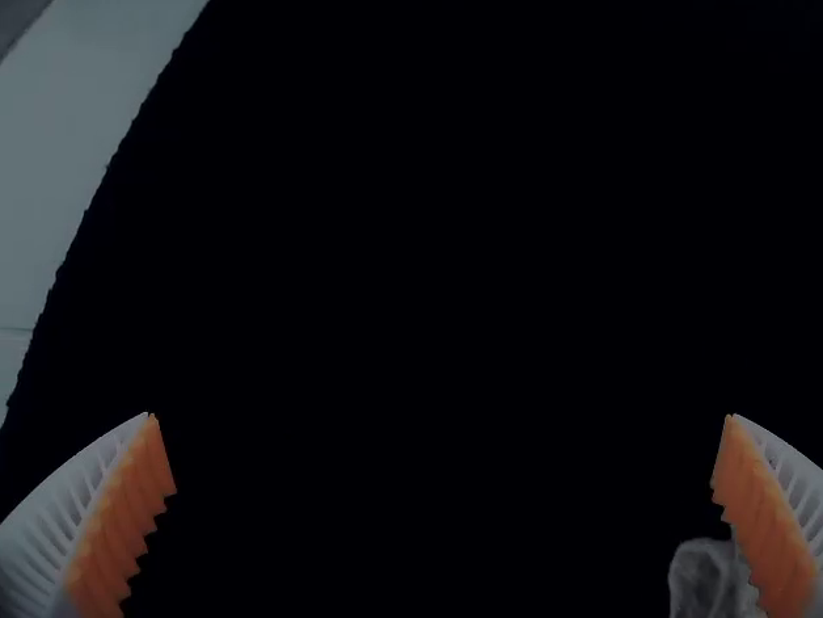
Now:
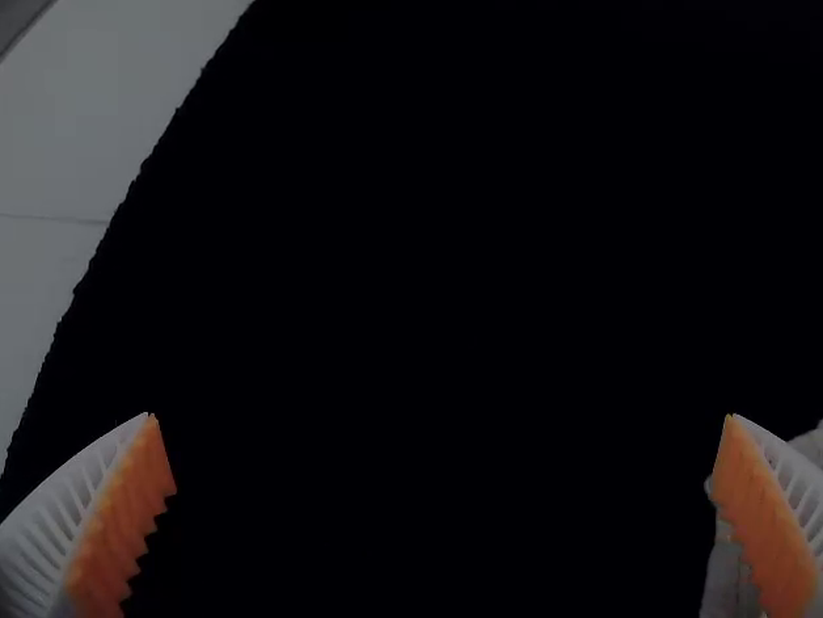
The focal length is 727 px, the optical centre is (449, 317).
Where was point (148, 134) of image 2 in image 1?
[65, 235]
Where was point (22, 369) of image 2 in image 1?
out of view
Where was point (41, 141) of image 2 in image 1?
out of view
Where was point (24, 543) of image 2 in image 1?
on the gripper
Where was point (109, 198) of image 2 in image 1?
[33, 304]
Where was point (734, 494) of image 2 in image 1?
on the gripper
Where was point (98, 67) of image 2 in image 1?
[20, 164]
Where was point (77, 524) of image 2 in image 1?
on the gripper
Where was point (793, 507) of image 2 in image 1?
on the gripper
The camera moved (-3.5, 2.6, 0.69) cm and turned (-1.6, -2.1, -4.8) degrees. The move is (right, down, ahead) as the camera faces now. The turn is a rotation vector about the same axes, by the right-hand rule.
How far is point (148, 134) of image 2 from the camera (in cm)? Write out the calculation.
Match in image 1: (65, 235)
Lens distortion: too large to triangulate
Depth by eye ≈ 34.9 cm
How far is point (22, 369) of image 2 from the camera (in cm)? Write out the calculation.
Match in image 1: out of view, so can't triangulate
Depth by eye ≈ 26.4 cm
